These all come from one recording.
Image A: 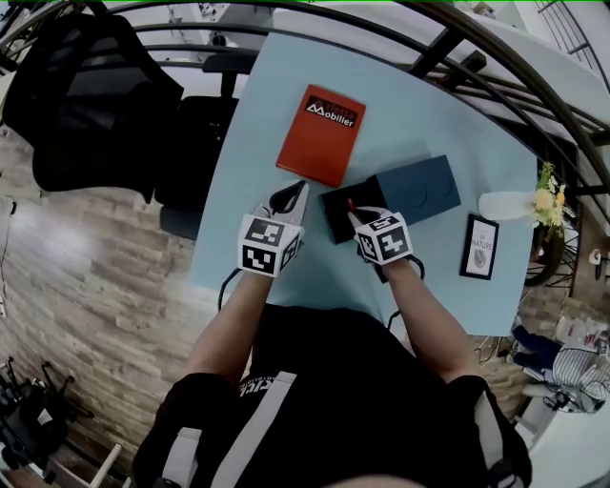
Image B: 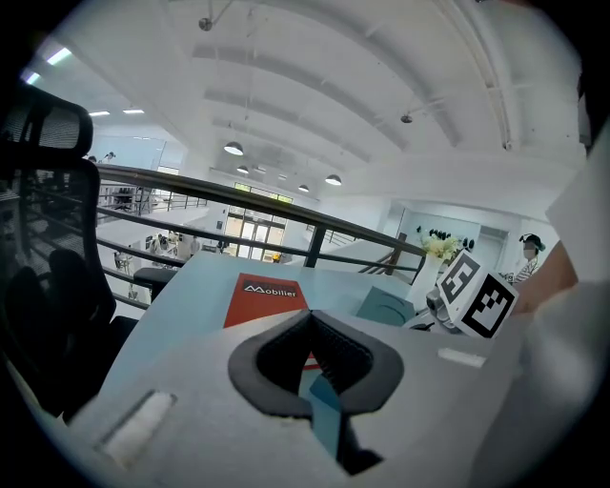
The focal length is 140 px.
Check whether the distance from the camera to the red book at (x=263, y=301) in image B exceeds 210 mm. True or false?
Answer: true
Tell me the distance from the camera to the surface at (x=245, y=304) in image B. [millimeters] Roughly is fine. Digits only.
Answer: 263
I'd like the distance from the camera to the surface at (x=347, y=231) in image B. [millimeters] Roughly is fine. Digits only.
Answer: 847
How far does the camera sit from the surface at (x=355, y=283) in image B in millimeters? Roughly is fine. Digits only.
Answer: 650
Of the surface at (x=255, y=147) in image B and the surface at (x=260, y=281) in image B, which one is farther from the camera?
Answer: surface at (x=255, y=147) in image B
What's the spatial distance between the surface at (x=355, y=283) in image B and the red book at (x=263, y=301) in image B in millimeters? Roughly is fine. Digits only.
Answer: 489
